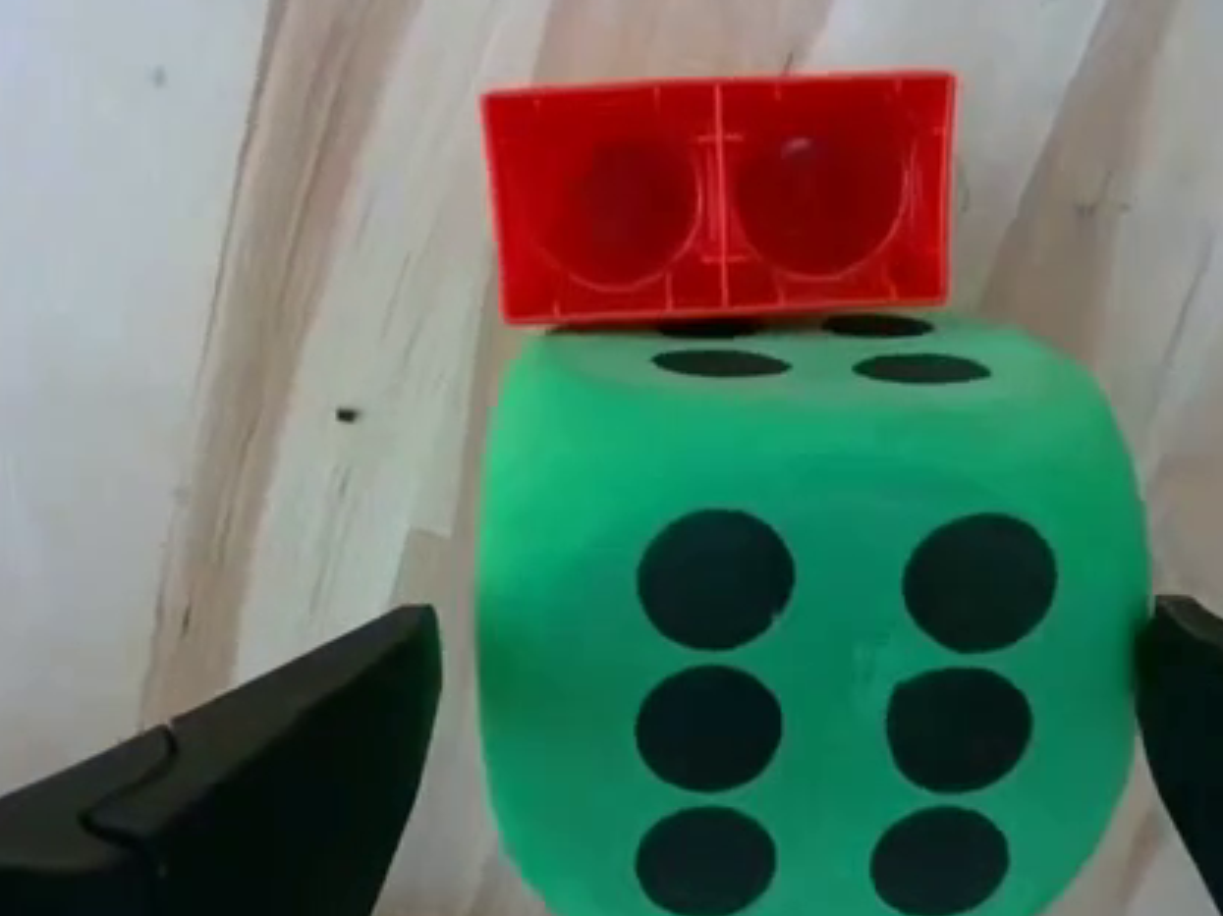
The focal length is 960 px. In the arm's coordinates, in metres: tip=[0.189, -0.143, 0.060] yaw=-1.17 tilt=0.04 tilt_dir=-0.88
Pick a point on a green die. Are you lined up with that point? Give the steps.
Green die: pixel (806, 675)
Spot straight below the gripper: (783, 640)
Gap right in the image ≈ 0.002 m
Gap up in the image ≈ 0.001 m
Image right, in the arm's axes = (cos(yaw), sin(yaw)) = (cos(-1.17), sin(-1.17)) = (0.390, -0.921)
Image up, in the arm's axes = (-sin(yaw), cos(yaw)) = (0.921, 0.390)
Move = gap right × image right + gap up × image up = 0.002 × (0.390, -0.921) + 0.001 × (0.921, 0.390) = (0.002, -0.001) m
Goal = tip + move = (0.189, -0.143) + (0.002, -0.001) = (0.191, -0.144) m
Length of the move = √(0.002² + (-0.001)²) = 0.002 m
Lined up (within 0.02 m)? 0.002 < 0.02, so yes
